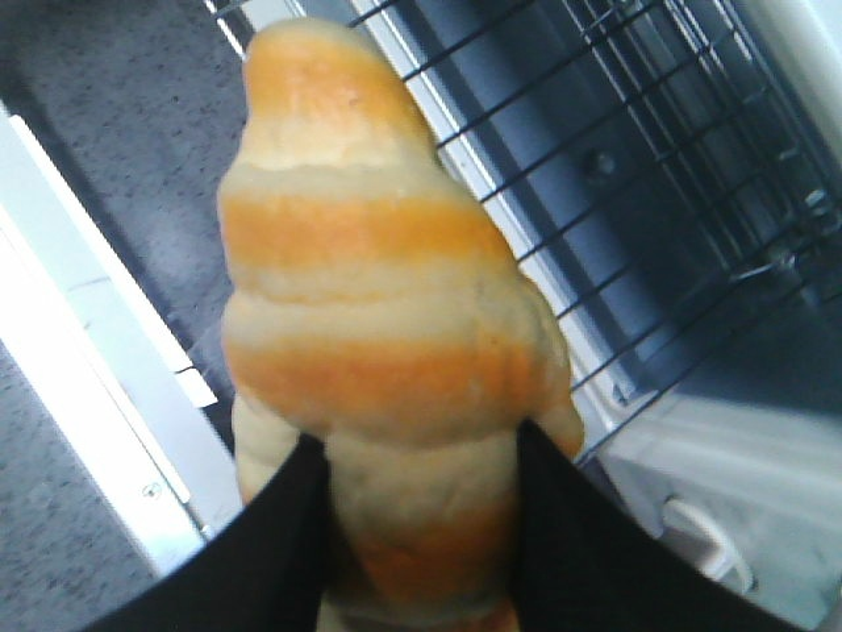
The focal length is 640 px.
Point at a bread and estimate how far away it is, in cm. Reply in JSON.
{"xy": [390, 335], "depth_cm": 10.3}
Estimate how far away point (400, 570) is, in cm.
10.3
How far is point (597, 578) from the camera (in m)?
0.07
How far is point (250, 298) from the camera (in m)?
0.11
